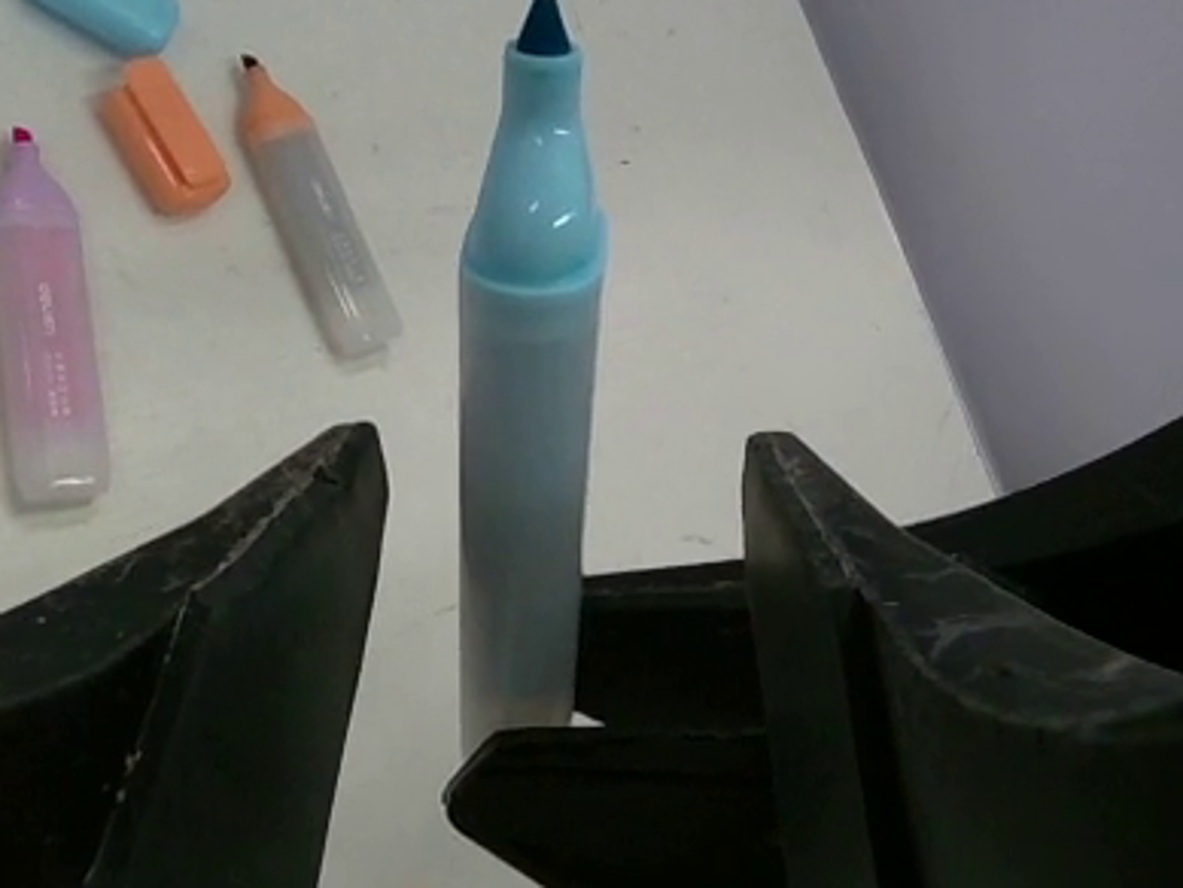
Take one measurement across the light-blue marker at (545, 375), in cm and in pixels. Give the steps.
True size ≈ 1.4 cm
Opposite edges: (459, 369), (596, 379)
Size in the image = √((596 − 459)² + (379 − 369)²) = 137 px
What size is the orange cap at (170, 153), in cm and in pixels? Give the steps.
True size ≈ 4.3 cm
Opposite edges: (124, 76), (202, 206)
Size in the image = √((202 − 124)² + (206 − 76)²) = 152 px
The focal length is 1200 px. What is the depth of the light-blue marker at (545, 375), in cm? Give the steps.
Depth = focal length × true size / size in the image = 1200 × 1.4 / 137 = 12.3 cm
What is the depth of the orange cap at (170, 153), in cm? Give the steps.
Depth = focal length × true size / size in the image = 1200 × 4.3 / 152 = 33.9 cm
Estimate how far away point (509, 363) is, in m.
0.117
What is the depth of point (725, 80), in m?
0.583
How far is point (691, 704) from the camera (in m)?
0.171
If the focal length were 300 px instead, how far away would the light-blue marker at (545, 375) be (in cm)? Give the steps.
Depth = focal length × true size / size in the image = 300 × 1.4 / 137 = 3.1 cm
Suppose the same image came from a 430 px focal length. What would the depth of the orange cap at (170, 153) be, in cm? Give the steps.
Depth = focal length × true size / size in the image = 430 × 4.3 / 152 = 12.2 cm
